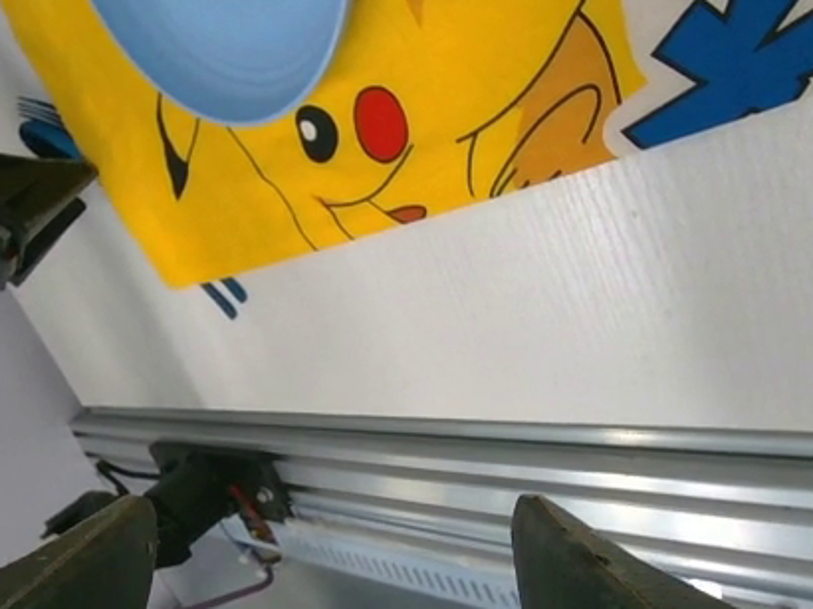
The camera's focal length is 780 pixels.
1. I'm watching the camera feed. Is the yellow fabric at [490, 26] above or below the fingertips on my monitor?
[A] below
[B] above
[B]
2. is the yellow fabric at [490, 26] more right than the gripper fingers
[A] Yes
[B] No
[A]
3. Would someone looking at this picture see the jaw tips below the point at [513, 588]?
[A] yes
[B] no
[B]
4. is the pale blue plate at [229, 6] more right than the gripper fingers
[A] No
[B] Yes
[A]
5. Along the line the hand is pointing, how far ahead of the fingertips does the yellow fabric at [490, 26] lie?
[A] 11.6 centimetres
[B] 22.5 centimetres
[B]
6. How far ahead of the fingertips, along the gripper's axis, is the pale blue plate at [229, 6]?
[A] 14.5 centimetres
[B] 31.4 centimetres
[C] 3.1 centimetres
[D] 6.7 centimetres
[B]
